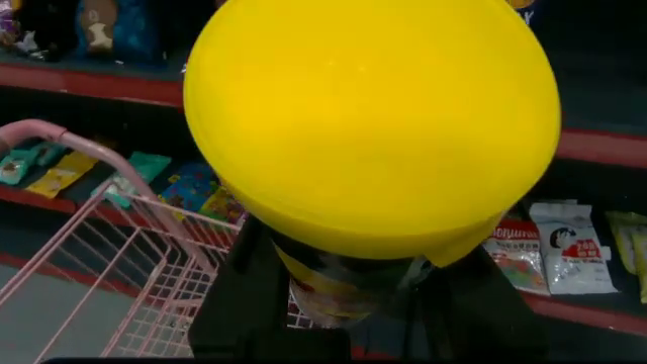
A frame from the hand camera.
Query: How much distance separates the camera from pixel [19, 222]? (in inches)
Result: 57 in
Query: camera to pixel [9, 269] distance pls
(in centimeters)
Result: 140 cm
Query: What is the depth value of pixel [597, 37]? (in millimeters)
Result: 625 mm
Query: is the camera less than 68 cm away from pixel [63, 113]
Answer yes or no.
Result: no
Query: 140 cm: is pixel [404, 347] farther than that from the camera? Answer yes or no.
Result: no
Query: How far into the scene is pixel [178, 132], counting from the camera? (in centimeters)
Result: 102 cm
